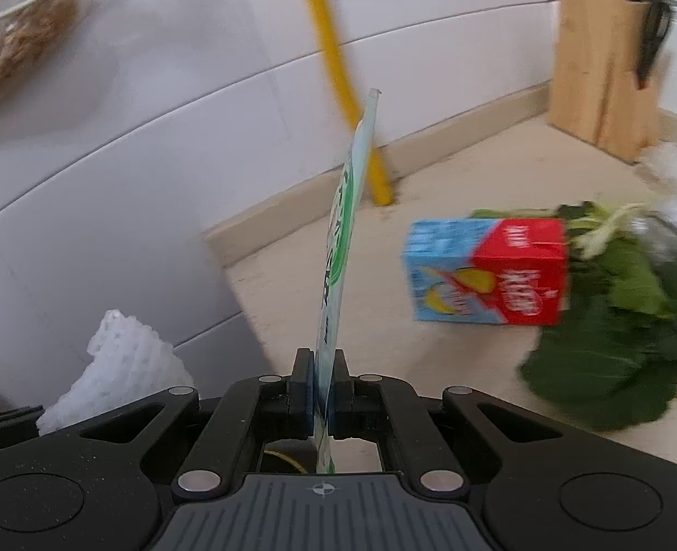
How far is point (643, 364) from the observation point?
0.20m

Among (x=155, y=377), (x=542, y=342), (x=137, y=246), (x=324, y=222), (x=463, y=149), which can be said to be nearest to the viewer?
(x=155, y=377)

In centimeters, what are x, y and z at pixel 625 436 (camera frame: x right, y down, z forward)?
(17.1, 9.6, 18.7)

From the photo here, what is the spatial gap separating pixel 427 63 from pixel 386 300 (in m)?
0.29

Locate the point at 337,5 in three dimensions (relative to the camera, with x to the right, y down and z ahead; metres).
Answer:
(0.001, -0.267, 0.345)

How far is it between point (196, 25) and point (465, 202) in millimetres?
310

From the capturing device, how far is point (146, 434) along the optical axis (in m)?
0.07

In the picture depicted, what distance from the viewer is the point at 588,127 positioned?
1.377ft

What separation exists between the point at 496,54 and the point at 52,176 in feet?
1.76

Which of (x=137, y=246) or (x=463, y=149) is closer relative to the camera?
(x=137, y=246)

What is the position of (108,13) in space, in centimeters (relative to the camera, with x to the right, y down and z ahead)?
(-19.3, -22.1, 25.4)

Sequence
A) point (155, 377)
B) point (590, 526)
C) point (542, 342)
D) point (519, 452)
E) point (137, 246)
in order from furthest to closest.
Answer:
1. point (137, 246)
2. point (542, 342)
3. point (155, 377)
4. point (519, 452)
5. point (590, 526)

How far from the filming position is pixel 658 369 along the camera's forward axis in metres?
0.20

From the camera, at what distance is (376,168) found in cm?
41.2

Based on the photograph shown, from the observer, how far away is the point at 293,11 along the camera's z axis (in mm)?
331

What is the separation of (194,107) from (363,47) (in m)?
0.18

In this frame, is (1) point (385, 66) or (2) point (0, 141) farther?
(1) point (385, 66)

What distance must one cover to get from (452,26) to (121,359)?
1.559ft

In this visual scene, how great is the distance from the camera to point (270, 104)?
14.58 inches

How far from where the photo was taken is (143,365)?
18.9 cm

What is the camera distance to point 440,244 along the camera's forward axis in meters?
0.26

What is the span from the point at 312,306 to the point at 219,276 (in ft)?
0.48

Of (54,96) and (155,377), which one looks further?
(54,96)
